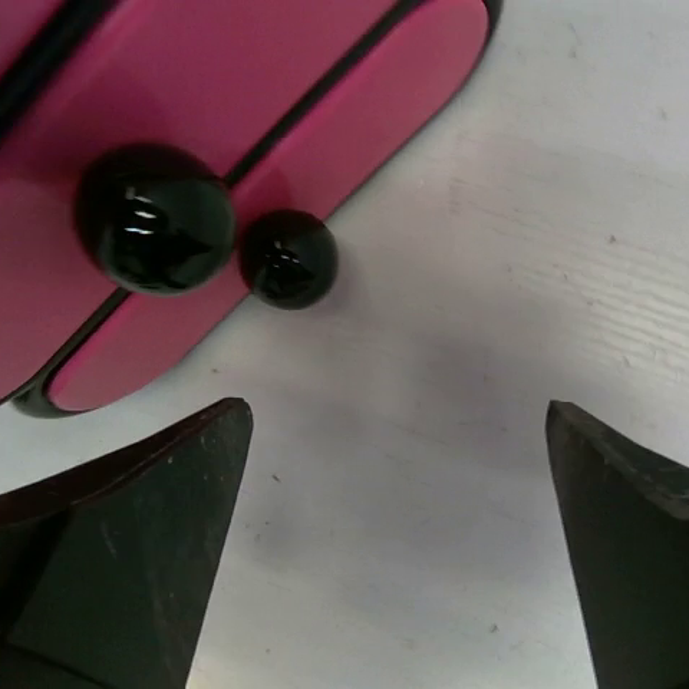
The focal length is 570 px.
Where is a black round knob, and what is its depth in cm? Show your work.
Location: (154, 208)
Opposite edges: (155, 145), (155, 293)
Apparent size = 293 − 145 = 148 px
Actual size ≈ 3.2 cm
Depth = focal length × actual size / apparent size = 570 × 3.2 / 148 = 12.3 cm
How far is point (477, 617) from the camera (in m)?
0.196
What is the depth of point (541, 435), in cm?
19.1
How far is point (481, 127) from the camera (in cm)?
19.5
